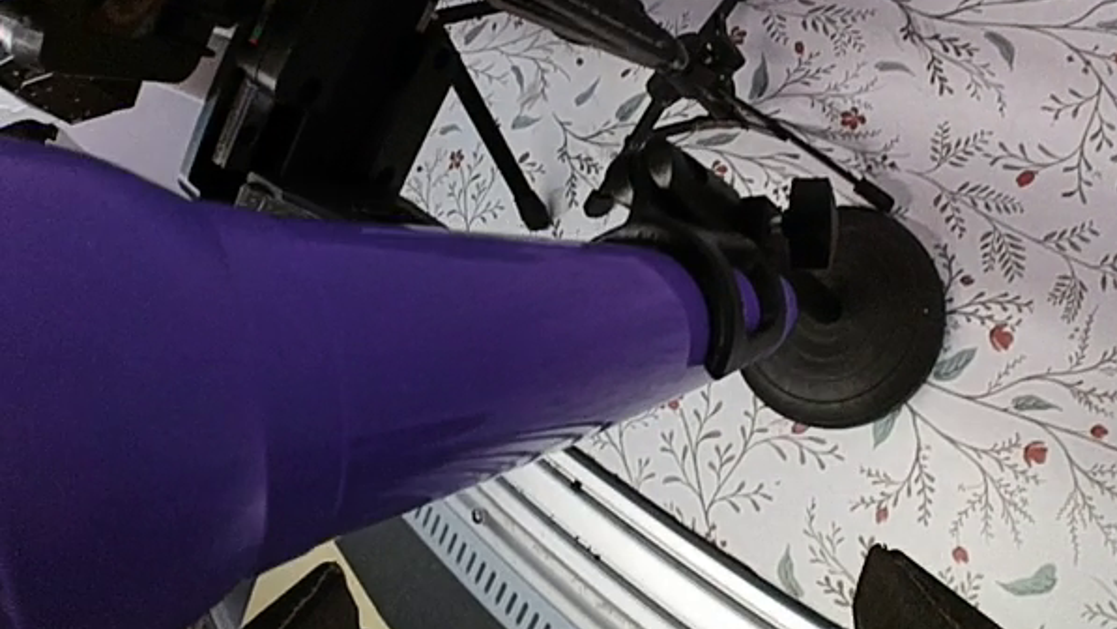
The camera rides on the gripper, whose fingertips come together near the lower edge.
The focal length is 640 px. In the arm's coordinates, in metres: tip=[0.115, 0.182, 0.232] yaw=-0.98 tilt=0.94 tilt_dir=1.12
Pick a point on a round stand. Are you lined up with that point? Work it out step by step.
Round stand: at (863, 345)
Where the gripper would land, going straight down: (884, 505)
Error right in the image ≈ -0.001 m
Error up in the image ≈ 0.076 m
Image right, in the arm's axes = (cos(yaw), sin(yaw)) = (cos(-0.98), sin(-0.98)) = (0.557, -0.830)
Image up, in the arm's axes = (-sin(yaw), cos(yaw)) = (0.830, 0.557)
Move = error right * image right + error up * image up = -0.001 * (0.557, -0.830) + 0.076 * (0.830, 0.557) = (0.063, 0.043) m
Target = tip + move = (0.115, 0.182) + (0.063, 0.043) = (0.178, 0.225) m
Length of the move = sqrt(0.063^2 + 0.043^2) = 0.076 m
Lined up (within 0.02 m)? 0.076 >= 0.02, so no
